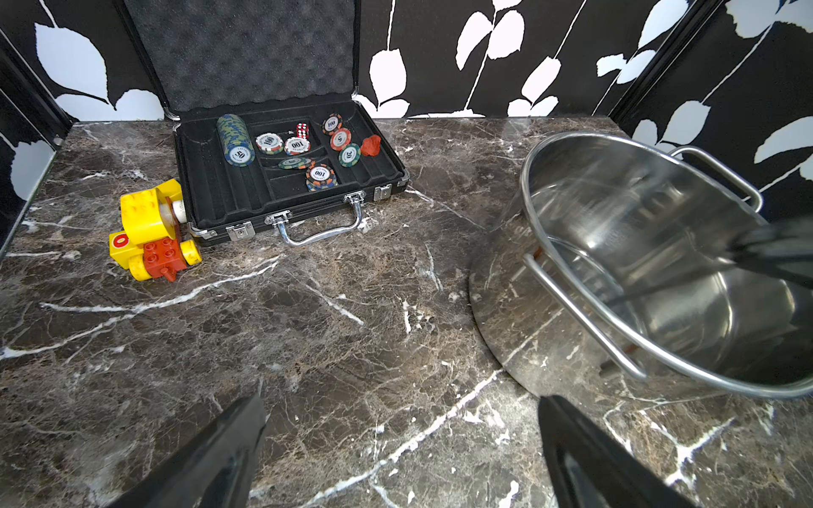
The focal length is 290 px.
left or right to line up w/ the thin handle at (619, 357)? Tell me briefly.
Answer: That's right.
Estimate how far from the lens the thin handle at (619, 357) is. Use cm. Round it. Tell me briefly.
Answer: Depth: 19 centimetres.
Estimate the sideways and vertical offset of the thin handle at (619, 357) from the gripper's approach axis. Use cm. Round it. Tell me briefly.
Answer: Move the gripper 15 centimetres right and 6 centimetres down.
